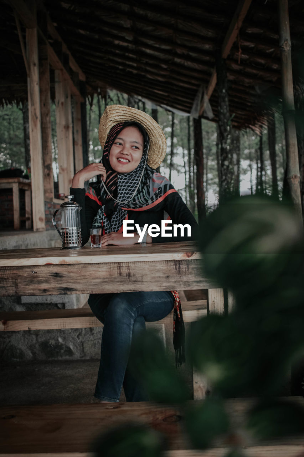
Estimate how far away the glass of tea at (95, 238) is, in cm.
160.6
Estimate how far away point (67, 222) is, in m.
1.55
